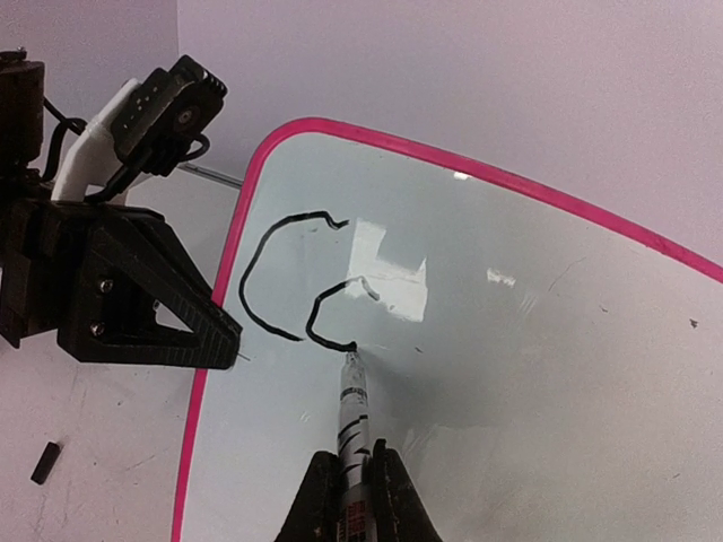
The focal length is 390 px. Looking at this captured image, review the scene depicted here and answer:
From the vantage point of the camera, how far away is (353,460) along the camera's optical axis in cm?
8.6

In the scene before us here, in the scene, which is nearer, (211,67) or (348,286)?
(348,286)

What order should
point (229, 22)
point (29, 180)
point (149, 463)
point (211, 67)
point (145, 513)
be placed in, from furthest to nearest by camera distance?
point (211, 67)
point (229, 22)
point (149, 463)
point (145, 513)
point (29, 180)

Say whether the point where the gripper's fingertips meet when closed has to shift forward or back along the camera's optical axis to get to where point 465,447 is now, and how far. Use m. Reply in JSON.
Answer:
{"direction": "forward", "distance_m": 0.037}

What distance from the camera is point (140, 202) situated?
22.59 inches

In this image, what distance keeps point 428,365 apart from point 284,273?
63 millimetres

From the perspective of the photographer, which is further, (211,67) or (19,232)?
(211,67)

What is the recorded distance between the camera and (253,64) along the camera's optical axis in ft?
1.77

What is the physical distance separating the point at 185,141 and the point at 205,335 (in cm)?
9.1

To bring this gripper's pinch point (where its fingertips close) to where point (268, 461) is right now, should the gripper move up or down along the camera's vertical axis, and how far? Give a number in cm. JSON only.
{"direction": "down", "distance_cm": 3.0}

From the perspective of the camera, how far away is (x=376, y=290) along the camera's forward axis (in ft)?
0.45

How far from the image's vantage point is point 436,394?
0.13m

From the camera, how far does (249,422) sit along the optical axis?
0.501ft

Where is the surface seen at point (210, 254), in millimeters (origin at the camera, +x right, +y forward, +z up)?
(-185, 486, 23)

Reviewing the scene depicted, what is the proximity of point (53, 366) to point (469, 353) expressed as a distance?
1.361ft

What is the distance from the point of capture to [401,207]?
0.434ft

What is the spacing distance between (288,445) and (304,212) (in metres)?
0.09

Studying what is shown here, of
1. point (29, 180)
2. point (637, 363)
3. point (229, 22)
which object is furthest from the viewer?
point (229, 22)

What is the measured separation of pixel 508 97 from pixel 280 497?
0.44 meters

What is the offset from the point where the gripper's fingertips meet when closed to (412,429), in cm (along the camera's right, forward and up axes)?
(2.0, 4.1, -0.7)

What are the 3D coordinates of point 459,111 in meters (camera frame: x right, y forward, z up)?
(0.130, 0.436, 0.197)

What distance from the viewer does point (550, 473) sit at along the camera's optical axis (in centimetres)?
12.3

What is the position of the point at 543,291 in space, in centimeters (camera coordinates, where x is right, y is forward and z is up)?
(6.5, 12.2, -0.7)

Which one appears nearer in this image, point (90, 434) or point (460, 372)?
point (460, 372)

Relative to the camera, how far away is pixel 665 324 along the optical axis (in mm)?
110

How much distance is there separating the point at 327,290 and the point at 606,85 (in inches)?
15.77

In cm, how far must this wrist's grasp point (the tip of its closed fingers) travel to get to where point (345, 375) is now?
4.0
